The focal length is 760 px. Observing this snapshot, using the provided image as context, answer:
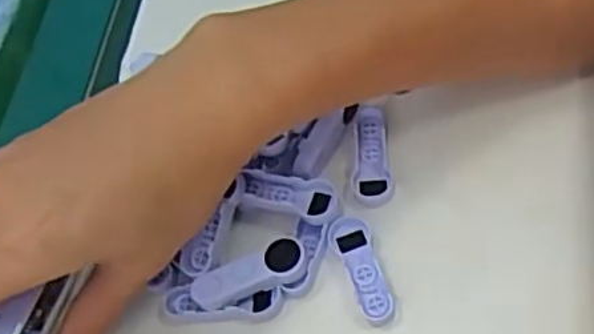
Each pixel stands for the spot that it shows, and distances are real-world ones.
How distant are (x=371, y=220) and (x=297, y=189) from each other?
3.6cm

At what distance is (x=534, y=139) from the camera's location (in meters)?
0.350

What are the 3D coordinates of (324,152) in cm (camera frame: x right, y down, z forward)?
(1.4, -0.7, 36.0)

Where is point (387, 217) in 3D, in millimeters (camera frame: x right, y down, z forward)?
(41, 23, 342)

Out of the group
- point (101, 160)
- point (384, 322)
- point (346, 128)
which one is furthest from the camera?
point (346, 128)

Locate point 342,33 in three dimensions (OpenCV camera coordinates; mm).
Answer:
(18, -52, 303)

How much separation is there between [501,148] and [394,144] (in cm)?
5.1

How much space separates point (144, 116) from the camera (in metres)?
0.291

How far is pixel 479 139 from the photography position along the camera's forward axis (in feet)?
1.160

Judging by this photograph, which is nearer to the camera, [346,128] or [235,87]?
[235,87]

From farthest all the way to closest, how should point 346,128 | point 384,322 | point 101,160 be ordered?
point 346,128, point 384,322, point 101,160

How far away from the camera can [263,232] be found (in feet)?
1.152

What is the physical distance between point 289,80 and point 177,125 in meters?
0.045

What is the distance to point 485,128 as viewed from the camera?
0.356m

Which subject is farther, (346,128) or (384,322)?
(346,128)

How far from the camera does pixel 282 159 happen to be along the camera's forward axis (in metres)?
0.358

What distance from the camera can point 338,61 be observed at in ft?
0.997

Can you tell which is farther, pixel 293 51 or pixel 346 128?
pixel 346 128

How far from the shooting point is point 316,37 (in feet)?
0.984

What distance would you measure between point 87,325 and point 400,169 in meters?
0.150

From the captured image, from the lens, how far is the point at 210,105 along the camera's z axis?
0.292m

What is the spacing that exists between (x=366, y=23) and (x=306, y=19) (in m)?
0.024

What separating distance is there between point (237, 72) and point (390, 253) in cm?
10.3
